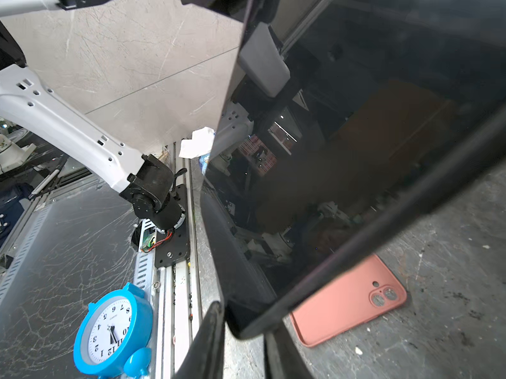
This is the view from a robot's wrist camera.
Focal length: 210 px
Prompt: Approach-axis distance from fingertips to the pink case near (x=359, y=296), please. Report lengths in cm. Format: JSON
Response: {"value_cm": 13.9}

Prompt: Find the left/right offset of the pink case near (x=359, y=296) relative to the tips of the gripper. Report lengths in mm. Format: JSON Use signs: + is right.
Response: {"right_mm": 154}

